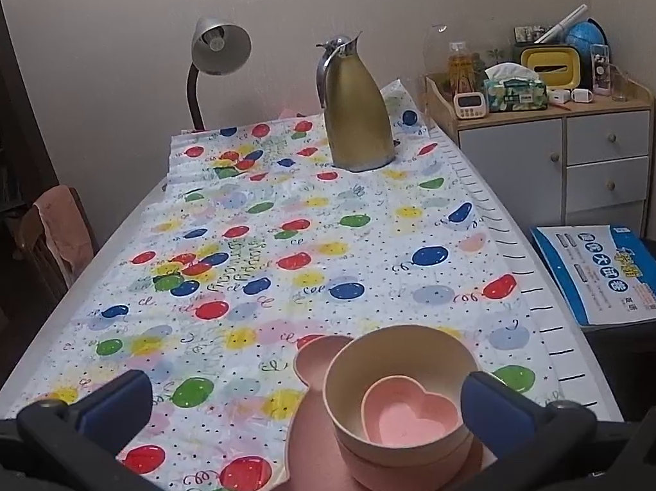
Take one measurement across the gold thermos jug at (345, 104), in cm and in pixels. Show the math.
Real size: about 12.4 cm
Edges: (324, 109), (382, 96)
Apparent size = sqrt((382 - 324)^2 + (109 - 96)^2) = 59 px
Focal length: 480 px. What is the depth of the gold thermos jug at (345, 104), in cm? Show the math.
Depth = focal length * real size / apparent size = 480 * 12.4 / 59 = 100.9 cm
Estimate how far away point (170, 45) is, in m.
1.281
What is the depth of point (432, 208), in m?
0.772
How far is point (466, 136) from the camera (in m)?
1.065
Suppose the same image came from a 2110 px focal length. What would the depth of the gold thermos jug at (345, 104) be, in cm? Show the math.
Depth = focal length * real size / apparent size = 2110 * 12.4 / 59 = 443.5 cm
